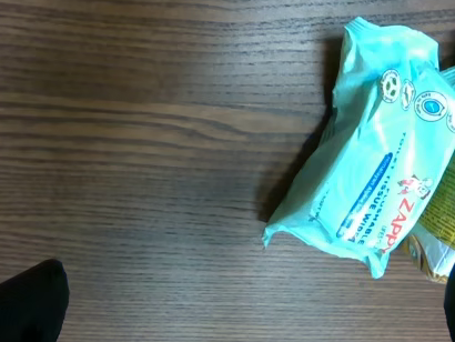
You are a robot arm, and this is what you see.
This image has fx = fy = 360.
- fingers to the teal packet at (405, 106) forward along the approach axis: 82 mm.
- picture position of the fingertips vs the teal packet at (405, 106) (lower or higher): Lower.
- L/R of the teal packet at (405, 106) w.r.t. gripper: Right.
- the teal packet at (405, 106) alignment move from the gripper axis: 70 mm to the right / 21 mm up.
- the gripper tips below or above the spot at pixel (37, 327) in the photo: Above.
